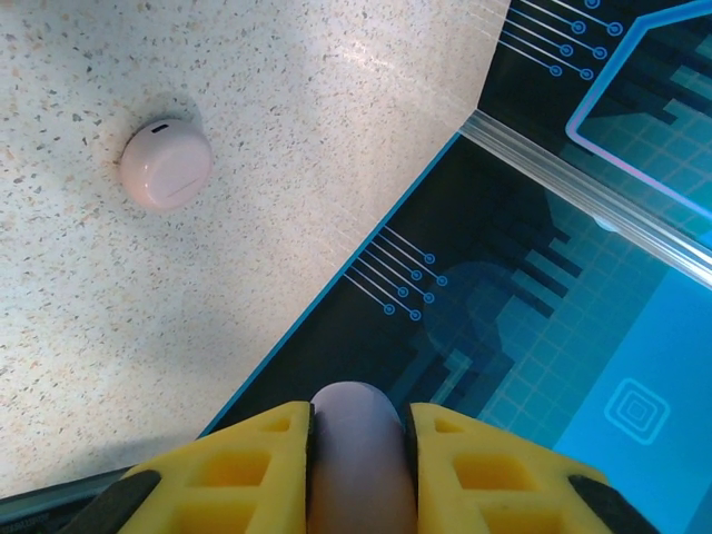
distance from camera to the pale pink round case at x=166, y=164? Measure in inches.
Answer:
about 8.3in
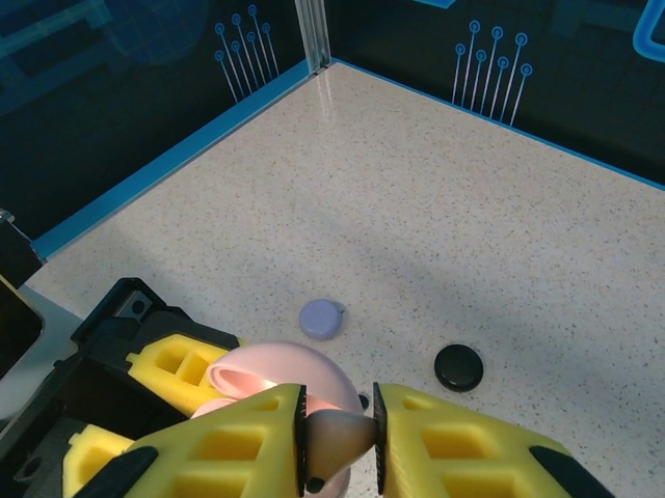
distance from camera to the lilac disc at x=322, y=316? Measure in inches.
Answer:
about 18.4in
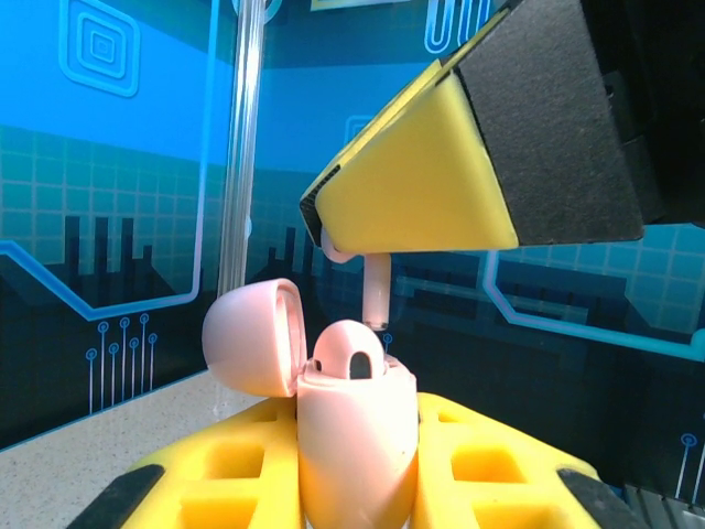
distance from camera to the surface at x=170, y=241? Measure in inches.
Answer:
about 29.6in
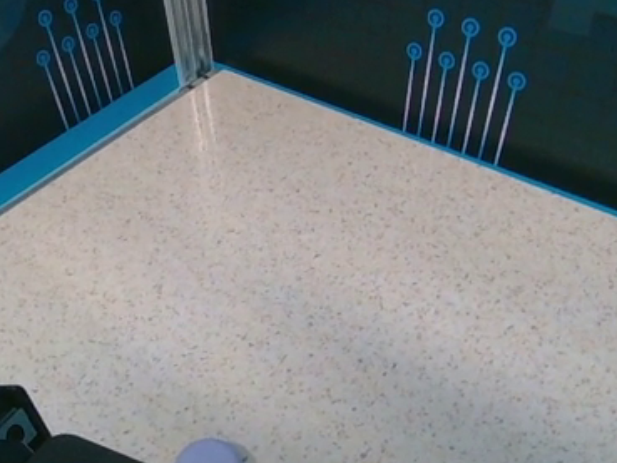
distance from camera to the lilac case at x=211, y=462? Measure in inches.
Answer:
about 17.4in
